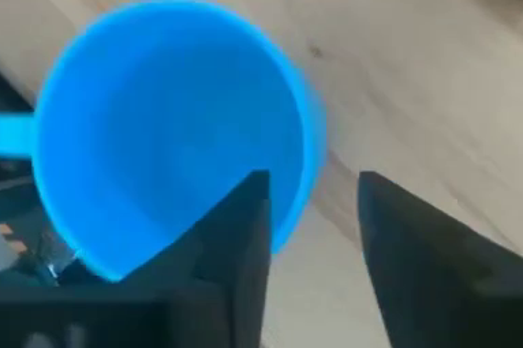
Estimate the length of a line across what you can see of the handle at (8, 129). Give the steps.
Actual size ≈ 1.6 cm
Edge pixels: (8, 113), (8, 157)
Size in the image = 157 - 113 = 44 px
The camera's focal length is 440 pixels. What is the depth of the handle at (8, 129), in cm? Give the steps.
Depth = focal length × actual size / size in the image = 440 × 1.6 / 44 = 16.0 cm
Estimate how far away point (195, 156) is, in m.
0.184
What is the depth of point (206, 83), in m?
0.182
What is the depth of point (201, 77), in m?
0.180
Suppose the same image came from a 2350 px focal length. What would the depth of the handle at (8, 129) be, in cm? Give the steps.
Depth = focal length × actual size / size in the image = 2350 × 1.6 / 44 = 85.5 cm
